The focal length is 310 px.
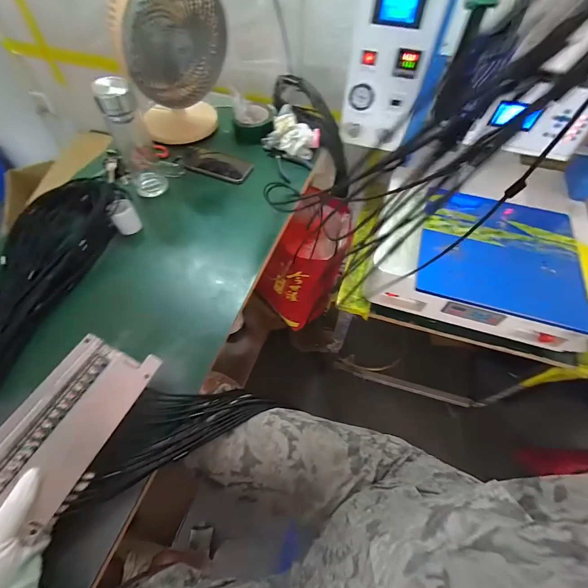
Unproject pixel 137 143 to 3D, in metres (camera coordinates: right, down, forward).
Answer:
(-0.323, -0.310, 0.637)

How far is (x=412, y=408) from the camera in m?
1.100

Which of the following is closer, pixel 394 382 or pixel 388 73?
pixel 388 73

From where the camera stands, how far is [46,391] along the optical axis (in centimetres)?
35.6

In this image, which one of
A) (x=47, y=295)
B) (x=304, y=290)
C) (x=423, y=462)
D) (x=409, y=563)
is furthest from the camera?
(x=304, y=290)

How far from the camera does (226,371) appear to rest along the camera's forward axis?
0.976 metres

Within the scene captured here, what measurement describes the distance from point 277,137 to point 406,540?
2.471ft

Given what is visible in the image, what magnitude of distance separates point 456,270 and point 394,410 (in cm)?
70.4

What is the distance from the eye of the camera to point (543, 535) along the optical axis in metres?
0.159

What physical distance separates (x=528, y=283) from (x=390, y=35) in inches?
22.49

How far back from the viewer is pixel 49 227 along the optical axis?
583mm

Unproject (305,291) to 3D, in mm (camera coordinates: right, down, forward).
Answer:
(35, -6, 890)

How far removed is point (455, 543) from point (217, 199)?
63.2 cm

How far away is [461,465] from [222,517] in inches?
32.33

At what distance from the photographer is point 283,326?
995 millimetres

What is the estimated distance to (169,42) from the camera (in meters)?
0.589

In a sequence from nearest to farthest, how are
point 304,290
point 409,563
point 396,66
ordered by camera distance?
point 409,563, point 396,66, point 304,290

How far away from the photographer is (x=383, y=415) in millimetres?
1116

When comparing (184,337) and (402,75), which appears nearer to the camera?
(184,337)

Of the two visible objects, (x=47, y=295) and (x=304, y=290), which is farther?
(x=304, y=290)

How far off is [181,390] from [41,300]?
11.36 inches

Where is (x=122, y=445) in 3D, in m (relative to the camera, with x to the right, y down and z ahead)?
(-0.216, 0.191, 0.379)

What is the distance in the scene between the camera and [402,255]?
64.2 centimetres
